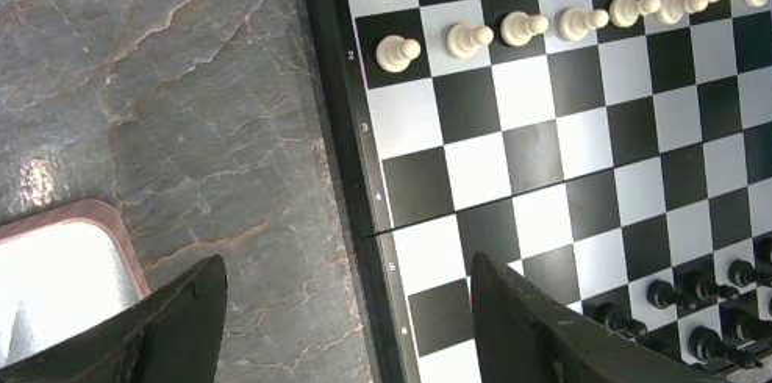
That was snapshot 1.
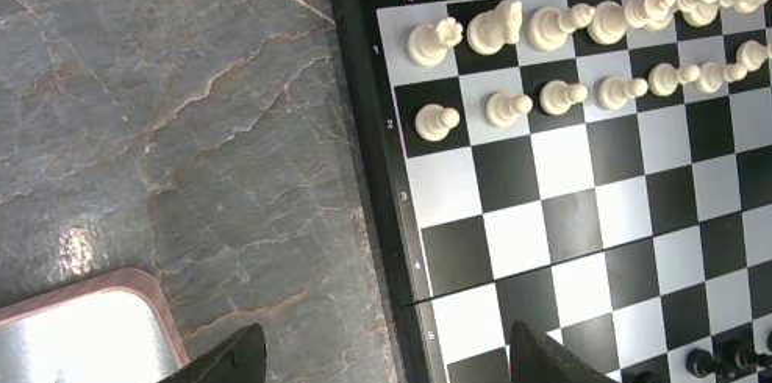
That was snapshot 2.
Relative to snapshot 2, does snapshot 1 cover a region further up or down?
down
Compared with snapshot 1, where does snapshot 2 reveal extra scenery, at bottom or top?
top
